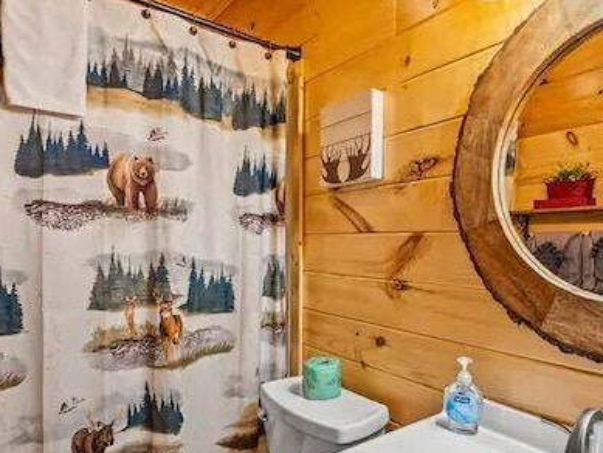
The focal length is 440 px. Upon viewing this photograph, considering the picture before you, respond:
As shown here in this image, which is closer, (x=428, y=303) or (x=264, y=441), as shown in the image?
(x=428, y=303)

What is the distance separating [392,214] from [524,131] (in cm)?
42

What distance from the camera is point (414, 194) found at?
1.12 metres

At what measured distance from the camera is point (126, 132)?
1287 millimetres

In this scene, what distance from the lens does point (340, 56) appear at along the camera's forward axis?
4.59ft

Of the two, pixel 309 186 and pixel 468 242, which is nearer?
pixel 468 242

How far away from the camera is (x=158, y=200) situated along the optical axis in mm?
1330

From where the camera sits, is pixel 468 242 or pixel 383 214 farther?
pixel 383 214

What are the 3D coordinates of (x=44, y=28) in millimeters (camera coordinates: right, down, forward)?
(-637, -496, 1152)

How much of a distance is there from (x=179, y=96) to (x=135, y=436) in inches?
39.7

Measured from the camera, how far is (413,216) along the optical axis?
112cm

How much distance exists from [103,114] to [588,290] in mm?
1254

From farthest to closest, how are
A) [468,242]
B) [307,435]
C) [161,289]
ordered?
[161,289] > [307,435] > [468,242]

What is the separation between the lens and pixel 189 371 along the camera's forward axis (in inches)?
55.0

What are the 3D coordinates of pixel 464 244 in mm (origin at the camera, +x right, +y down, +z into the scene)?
(378, 41, 974)

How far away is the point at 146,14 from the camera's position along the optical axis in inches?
51.5

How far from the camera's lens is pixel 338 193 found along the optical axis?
140cm

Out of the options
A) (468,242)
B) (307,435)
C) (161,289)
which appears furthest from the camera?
(161,289)

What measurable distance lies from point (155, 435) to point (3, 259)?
2.13 feet

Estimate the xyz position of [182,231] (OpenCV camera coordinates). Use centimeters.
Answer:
(-36, 2, 137)

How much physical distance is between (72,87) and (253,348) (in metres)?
0.94

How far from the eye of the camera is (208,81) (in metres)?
1.42

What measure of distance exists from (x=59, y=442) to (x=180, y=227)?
0.64m
